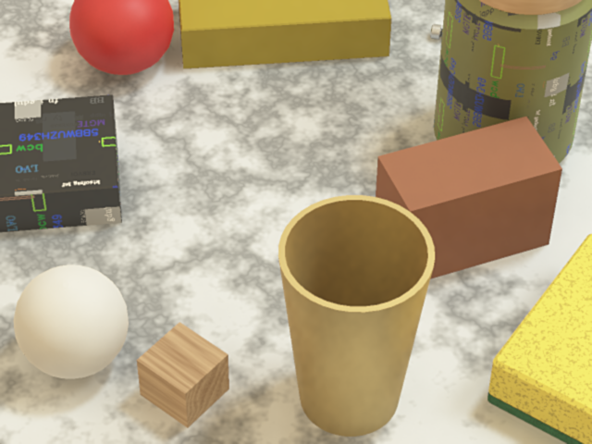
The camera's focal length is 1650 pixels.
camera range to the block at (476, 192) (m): 0.844
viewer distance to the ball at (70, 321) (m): 0.796
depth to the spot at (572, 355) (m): 0.805
